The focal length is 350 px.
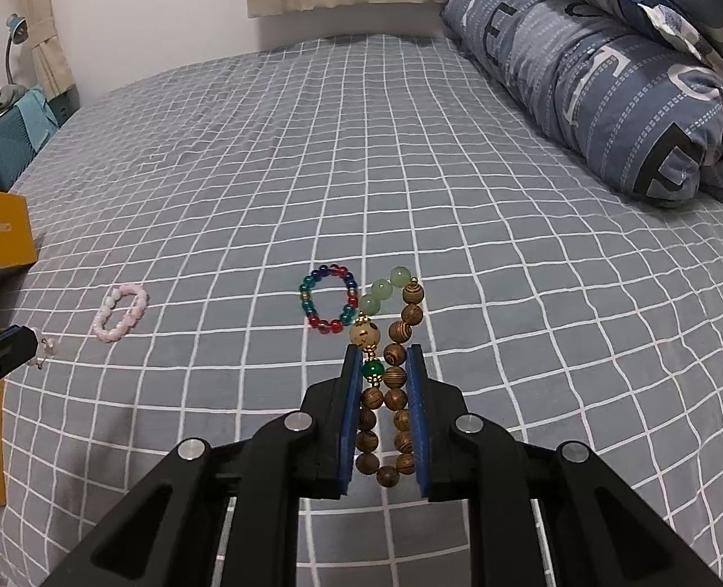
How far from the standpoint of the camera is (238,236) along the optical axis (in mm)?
372

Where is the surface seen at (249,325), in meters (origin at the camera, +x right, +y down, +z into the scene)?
(-0.096, 0.028, 0.287)

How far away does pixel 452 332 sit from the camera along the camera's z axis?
0.876 feet

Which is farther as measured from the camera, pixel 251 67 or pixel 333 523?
pixel 251 67

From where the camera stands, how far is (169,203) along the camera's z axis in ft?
1.458

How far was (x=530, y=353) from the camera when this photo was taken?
9.62 inches

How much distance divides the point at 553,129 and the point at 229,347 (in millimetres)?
583

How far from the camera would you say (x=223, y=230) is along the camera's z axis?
38.5 cm

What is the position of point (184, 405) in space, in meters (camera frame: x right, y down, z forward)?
(-0.141, 0.090, 0.240)

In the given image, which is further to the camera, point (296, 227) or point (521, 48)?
point (521, 48)

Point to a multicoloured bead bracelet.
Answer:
(329,300)

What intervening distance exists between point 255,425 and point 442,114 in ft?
1.981

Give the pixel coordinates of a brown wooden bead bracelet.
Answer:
[398,383]

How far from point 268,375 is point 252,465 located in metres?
0.201

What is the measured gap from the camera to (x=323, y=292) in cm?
30.7

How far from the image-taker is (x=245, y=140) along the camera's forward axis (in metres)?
0.569

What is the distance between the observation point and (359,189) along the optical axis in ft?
1.380

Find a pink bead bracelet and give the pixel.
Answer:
(121, 320)

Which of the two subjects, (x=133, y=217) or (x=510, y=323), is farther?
(x=133, y=217)

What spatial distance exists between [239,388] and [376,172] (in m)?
0.329
